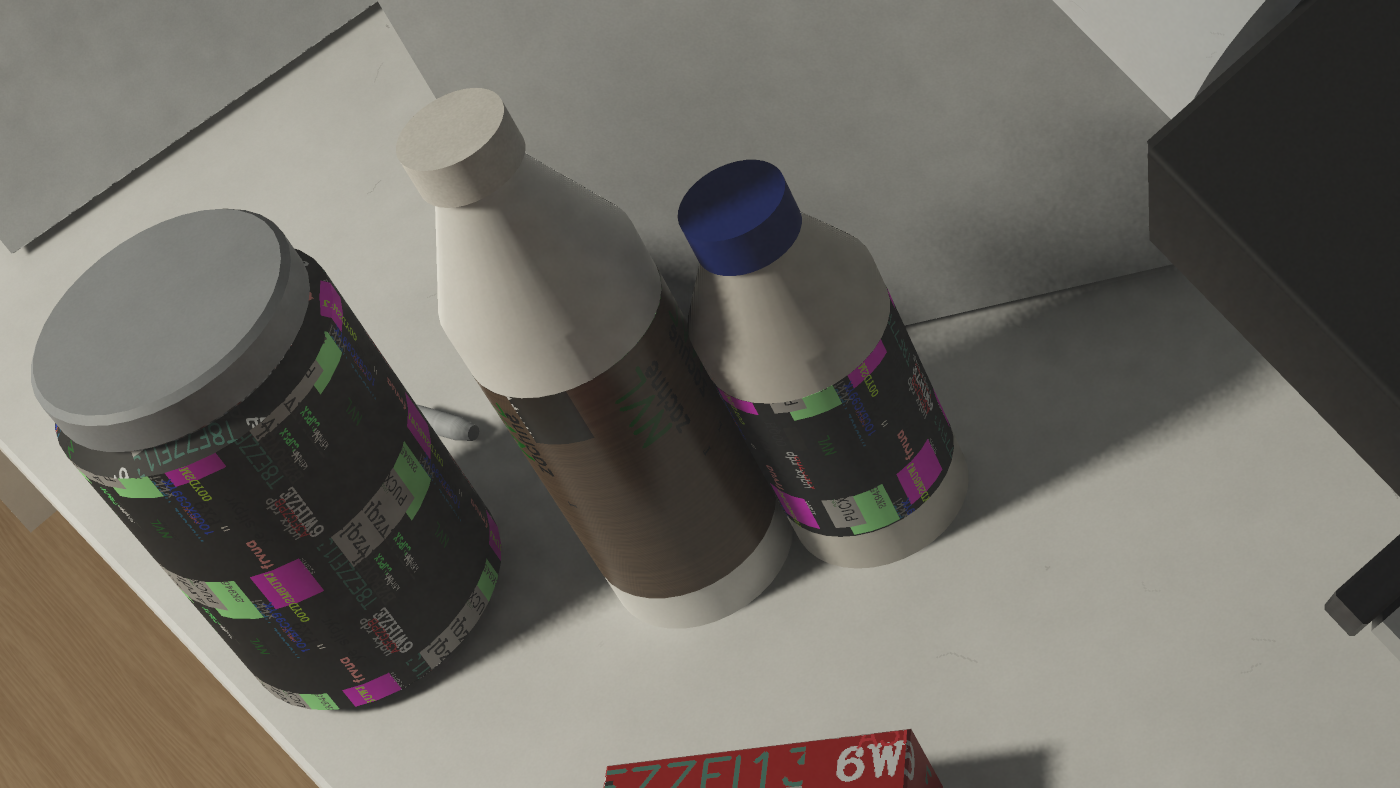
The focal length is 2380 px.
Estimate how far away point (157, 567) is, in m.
0.803
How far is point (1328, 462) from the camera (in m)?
0.647
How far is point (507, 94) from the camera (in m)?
0.683
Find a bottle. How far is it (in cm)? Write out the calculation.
Pixel: (818, 371)
Edges: (726, 405), (900, 318)
Size in the image = sqrt((900 - 726)^2 + (405 - 318)^2) = 195 px
True size ≈ 5.3 cm
Depth = focal length * true size / size in the image = 2380 * 5.3 / 195 = 64.7 cm
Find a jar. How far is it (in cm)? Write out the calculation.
Pixel: (267, 458)
Edges: (104, 256), (446, 657)
Size in the image = sqrt((446 - 104)^2 + (657 - 256)^2) = 527 px
True size ≈ 15.5 cm
Depth = focal length * true size / size in the image = 2380 * 15.5 / 527 = 70.0 cm
